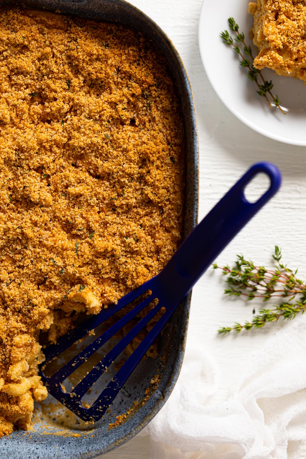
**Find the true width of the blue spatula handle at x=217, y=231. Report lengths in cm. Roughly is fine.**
2

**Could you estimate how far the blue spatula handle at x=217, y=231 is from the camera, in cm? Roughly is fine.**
38

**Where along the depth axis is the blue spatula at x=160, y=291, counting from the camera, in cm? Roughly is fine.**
45

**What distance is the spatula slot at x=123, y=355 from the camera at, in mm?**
509

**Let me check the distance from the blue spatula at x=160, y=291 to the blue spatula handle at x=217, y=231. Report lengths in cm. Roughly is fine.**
8

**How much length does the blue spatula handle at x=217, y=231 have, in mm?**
104

